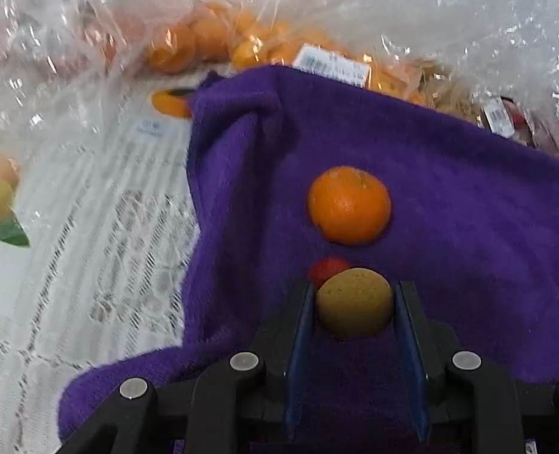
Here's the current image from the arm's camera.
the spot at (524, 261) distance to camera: 20.4 cm.
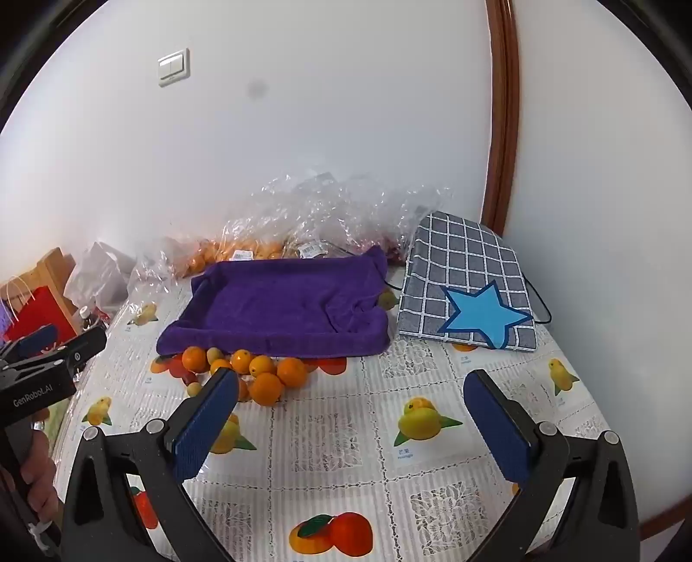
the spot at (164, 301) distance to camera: 47.3 cm.
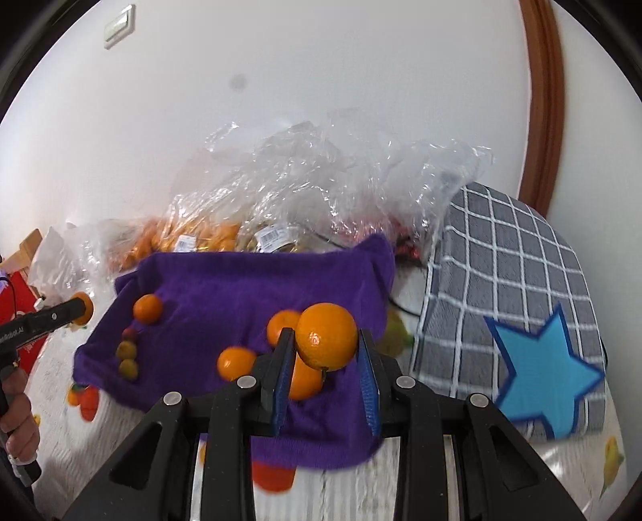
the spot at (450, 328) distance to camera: 20.6 cm.
